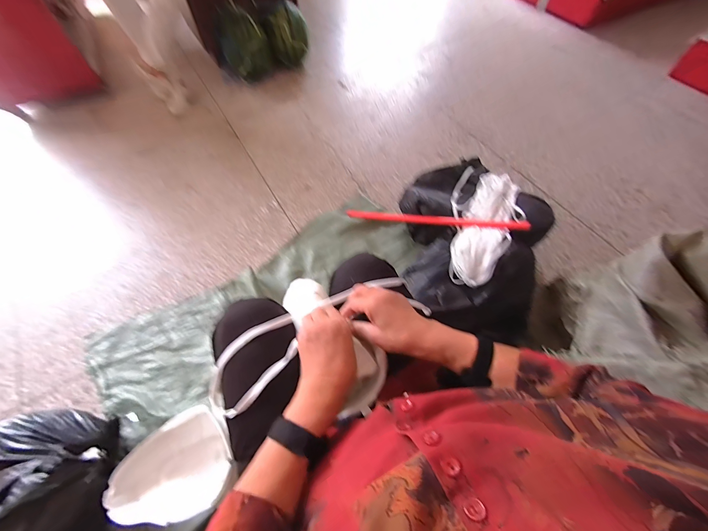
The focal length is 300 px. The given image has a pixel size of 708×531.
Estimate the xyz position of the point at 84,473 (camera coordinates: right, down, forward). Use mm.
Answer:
(-570, 439, 639)

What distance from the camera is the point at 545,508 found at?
0.180 meters

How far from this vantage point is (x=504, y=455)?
0.680 ft

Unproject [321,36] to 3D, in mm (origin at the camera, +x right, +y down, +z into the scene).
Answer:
(-214, -1525, 2012)

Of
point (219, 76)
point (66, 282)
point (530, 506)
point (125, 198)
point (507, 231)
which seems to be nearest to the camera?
point (530, 506)

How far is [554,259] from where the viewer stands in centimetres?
108.7

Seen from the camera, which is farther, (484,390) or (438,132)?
(438,132)

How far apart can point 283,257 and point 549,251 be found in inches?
38.27

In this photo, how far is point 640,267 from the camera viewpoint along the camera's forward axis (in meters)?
0.748

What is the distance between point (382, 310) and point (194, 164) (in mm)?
1308

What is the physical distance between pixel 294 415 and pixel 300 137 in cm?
135.1

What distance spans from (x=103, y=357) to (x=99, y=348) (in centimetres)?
3.9

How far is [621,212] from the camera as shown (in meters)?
1.213

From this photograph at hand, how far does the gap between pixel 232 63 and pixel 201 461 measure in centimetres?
180.5

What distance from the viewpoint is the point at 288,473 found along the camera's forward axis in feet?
1.002

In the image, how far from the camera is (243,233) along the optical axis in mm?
1145

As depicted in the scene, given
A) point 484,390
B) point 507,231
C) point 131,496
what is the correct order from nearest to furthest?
point 484,390, point 131,496, point 507,231

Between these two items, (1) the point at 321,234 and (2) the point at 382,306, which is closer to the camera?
(2) the point at 382,306

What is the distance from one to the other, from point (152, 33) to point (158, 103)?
31.2 cm

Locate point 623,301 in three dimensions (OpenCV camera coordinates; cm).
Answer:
(64.8, 8.7, 72.5)

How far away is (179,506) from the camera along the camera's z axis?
1.776 ft

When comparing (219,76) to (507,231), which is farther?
(219,76)

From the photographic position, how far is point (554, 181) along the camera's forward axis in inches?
51.34
